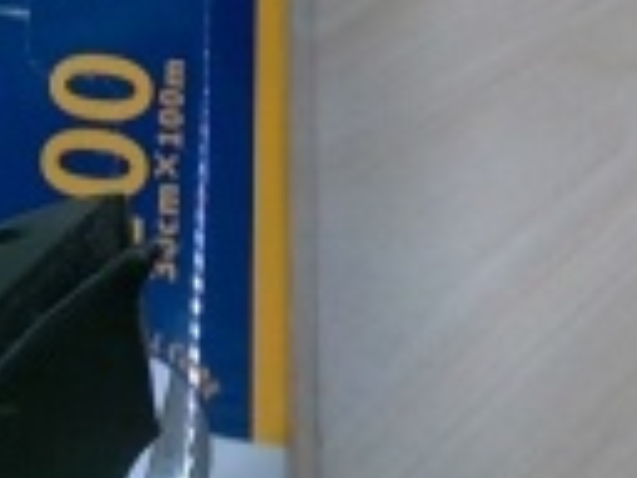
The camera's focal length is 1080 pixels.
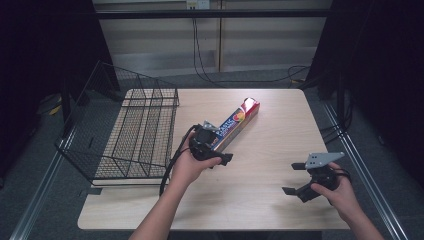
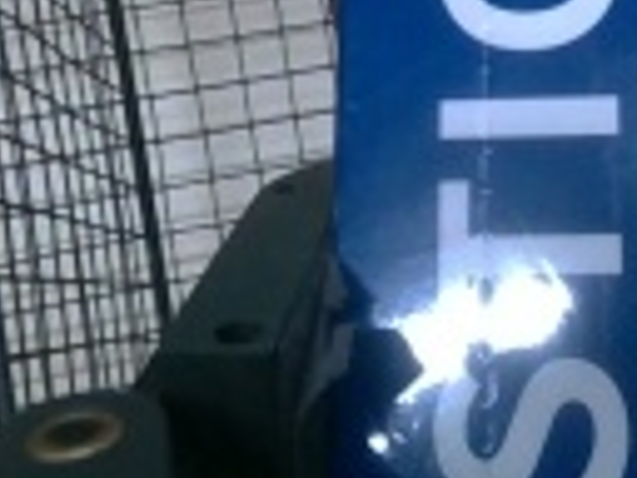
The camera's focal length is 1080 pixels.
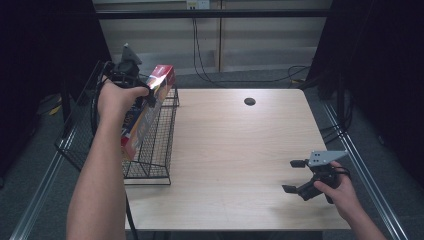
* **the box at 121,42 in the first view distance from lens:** 16.8cm.
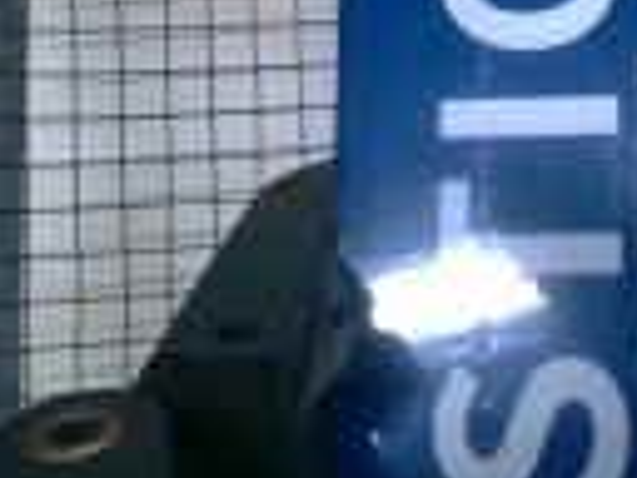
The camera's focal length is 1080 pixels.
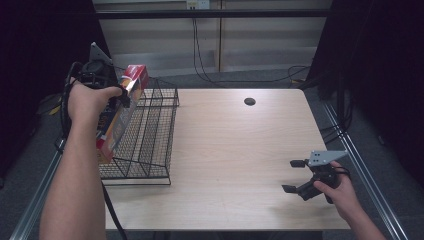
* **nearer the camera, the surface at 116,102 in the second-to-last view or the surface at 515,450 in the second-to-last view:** The surface at 515,450 in the second-to-last view.
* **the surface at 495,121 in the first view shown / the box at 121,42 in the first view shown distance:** 8.6cm.
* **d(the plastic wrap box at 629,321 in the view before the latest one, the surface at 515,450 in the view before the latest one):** 1.3cm.
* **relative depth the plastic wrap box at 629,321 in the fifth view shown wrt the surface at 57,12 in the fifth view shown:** -28.7cm.
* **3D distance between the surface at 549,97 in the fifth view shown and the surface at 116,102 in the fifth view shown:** 29.4cm.
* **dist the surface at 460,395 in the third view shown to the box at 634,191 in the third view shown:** 2.0cm.
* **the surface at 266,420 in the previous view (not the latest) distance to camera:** 7.3cm.
